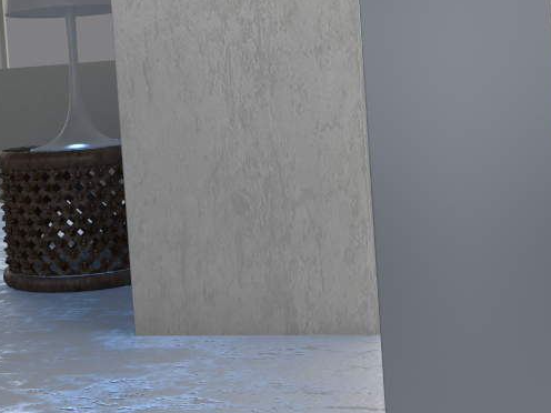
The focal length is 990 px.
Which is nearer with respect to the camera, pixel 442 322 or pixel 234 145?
pixel 442 322

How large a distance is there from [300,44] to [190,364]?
62 centimetres

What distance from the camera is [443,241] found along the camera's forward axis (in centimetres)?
55

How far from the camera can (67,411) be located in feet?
5.05

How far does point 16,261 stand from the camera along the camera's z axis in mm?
2522

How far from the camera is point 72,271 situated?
8.02ft

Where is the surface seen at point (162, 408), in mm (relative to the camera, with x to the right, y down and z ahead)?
(-174, 307, 1532)

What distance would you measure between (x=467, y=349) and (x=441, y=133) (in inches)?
4.7

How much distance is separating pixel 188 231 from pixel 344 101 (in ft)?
1.30

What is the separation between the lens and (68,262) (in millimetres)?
2442

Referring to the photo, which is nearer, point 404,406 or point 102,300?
point 404,406

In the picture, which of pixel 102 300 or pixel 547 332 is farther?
pixel 102 300

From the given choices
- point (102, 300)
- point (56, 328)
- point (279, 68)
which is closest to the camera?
point (279, 68)

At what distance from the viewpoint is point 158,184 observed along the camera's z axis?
1928mm

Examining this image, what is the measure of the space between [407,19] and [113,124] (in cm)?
261

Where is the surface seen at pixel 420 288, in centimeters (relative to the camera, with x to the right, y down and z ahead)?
(8, 4, 56)

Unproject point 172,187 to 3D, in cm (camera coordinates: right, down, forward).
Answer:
(-20, -4, 192)

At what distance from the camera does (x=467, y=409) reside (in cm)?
56

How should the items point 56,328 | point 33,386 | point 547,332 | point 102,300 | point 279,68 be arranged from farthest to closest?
point 102,300
point 56,328
point 279,68
point 33,386
point 547,332

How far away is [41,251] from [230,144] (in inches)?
31.2

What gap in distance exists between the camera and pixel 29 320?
217 cm

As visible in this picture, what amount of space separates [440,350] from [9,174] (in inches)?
82.2

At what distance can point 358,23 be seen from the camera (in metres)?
1.82
